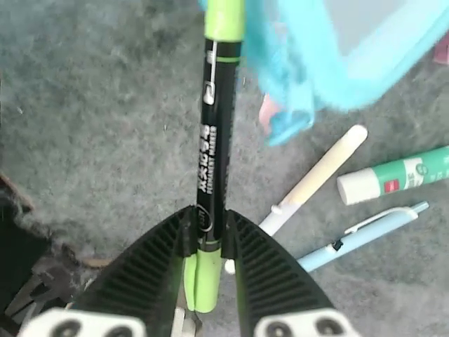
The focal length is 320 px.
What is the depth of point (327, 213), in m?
0.231
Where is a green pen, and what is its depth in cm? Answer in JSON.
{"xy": [225, 14], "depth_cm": 9.4}
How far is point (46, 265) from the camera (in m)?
0.241
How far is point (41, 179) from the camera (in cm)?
22.0
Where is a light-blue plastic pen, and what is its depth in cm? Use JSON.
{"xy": [387, 221], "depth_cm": 22.8}
